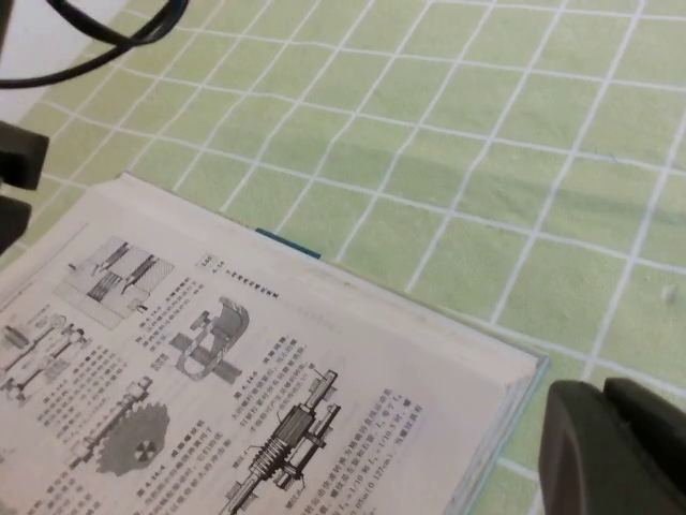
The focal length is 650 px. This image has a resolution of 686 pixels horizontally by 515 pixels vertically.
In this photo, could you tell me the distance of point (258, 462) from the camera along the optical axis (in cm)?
24.3

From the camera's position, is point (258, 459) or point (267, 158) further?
point (267, 158)

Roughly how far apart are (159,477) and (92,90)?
310mm

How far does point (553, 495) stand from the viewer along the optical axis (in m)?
0.105

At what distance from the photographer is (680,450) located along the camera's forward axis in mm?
86

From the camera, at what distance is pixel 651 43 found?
33.0 centimetres

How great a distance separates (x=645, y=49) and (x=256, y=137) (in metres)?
0.211

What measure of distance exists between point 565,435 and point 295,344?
0.184 meters

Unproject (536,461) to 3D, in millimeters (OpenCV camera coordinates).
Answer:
(70, 70, 231)

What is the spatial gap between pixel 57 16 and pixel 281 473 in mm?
395

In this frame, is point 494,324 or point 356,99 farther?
point 356,99

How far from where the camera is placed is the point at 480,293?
0.277 meters

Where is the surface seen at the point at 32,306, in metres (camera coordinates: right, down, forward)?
(-0.154, 0.020, 0.329)

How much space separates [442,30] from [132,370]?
0.850ft

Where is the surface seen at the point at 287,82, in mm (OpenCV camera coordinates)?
(-31, -114, 400)

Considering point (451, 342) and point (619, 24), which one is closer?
point (451, 342)

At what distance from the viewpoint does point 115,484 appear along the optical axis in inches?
9.84

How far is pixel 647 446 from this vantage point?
89 millimetres

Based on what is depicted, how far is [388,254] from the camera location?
0.303 m

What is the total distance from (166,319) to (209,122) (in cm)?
15.0

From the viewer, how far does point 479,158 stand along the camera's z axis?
0.319 m
